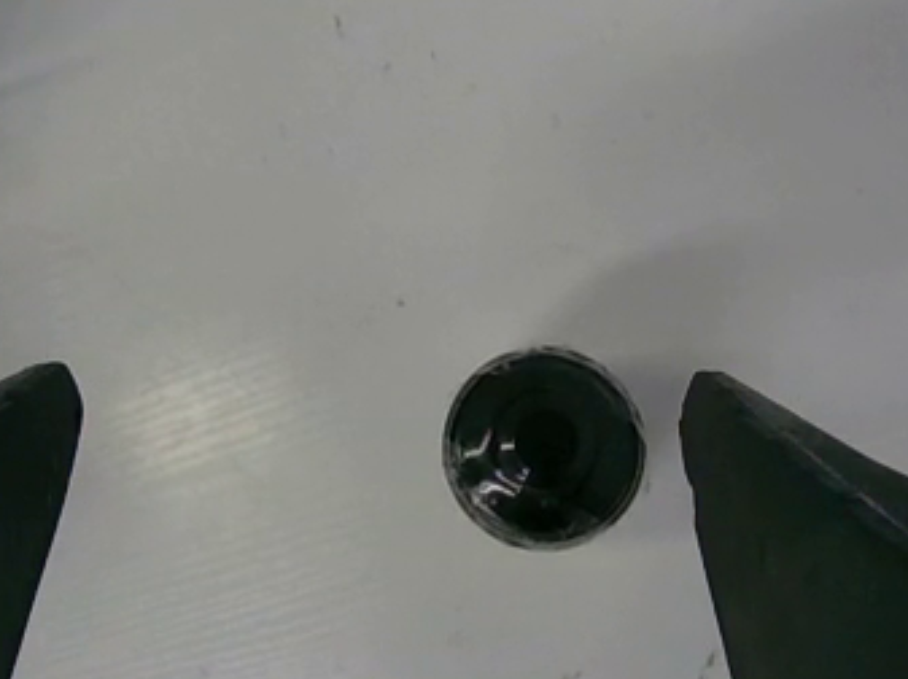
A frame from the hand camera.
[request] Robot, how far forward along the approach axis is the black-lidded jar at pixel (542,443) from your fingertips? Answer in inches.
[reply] about 2.8 in
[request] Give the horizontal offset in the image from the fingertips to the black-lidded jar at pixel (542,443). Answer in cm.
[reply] right: 4.1 cm
